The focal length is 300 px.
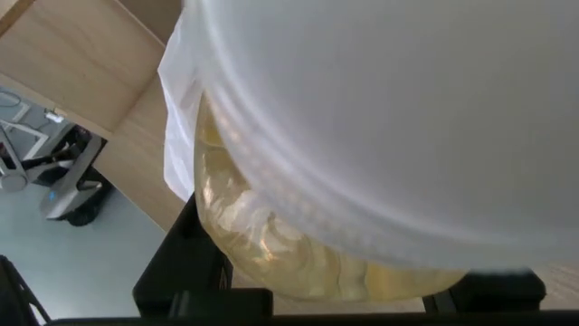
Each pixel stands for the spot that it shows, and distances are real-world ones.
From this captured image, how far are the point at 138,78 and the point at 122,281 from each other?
1212mm

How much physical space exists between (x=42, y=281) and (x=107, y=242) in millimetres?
479

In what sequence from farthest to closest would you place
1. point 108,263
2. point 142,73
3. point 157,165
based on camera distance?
point 108,263, point 142,73, point 157,165

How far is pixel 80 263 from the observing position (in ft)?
5.40

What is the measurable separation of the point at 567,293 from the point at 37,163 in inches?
82.03

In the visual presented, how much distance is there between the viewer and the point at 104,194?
68.58 inches

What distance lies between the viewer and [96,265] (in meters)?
1.59

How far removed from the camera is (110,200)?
5.819ft

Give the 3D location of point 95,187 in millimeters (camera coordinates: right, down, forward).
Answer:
(-1095, 149, 1660)

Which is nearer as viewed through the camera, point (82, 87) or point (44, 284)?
point (82, 87)

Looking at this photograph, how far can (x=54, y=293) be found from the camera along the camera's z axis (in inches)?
63.60

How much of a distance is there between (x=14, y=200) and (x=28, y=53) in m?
2.28

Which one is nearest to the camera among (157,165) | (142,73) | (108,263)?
(157,165)

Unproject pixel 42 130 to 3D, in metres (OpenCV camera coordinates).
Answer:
(-1.877, -0.235, 2.233)

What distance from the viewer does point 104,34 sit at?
63.6cm

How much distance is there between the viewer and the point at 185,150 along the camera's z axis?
1.341 ft

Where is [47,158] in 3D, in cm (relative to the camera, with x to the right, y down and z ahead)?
(-134.8, -2.0, 163.4)

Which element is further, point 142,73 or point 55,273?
point 55,273

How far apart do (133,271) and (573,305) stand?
1654 millimetres

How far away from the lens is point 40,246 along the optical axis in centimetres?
183.6

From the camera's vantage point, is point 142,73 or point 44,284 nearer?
point 142,73

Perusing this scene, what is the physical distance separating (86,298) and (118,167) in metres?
1.32

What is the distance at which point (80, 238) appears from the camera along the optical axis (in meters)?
1.73
